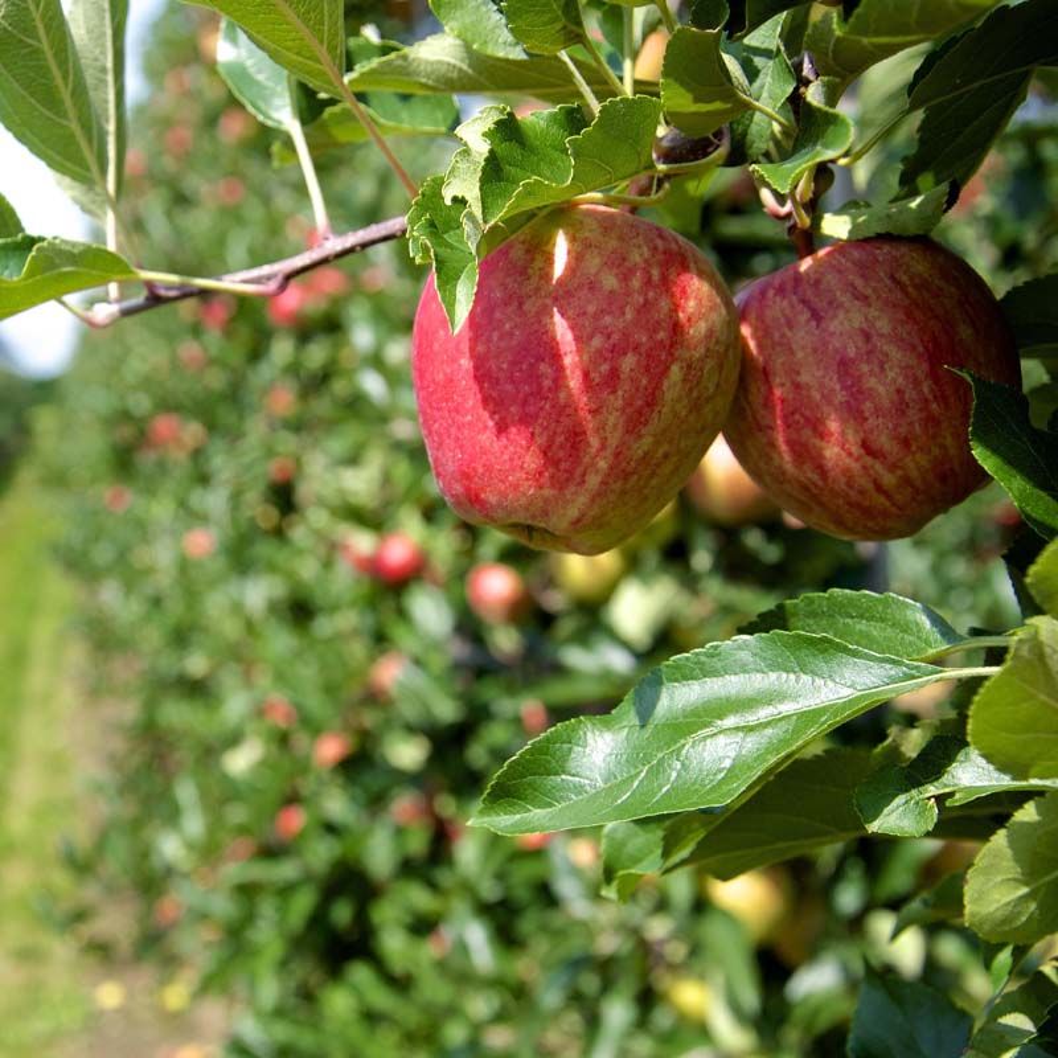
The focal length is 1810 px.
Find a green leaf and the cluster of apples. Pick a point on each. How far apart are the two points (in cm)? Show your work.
Green leaf: pixel (694, 730), depth ≈ 37.9 cm
Cluster of apples: pixel (698, 364), depth ≈ 42.5 cm
Offset across the image ≈ 8.1 cm
Depth offset = 42.5 - 37.9 = 4.6 cm
Straight-line distance = √(offset across the image² + depth offset²) = √(8.1² + 4.6²) = 9.3 cm
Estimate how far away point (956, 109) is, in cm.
41.6
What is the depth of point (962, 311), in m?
0.428
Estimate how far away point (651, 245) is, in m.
0.431
